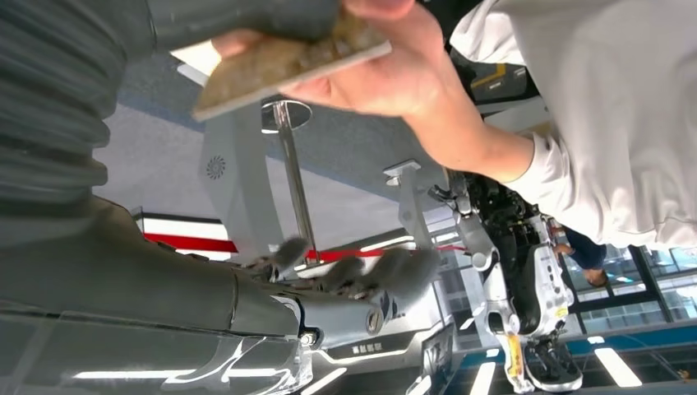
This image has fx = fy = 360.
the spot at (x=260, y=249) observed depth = 4.3ft
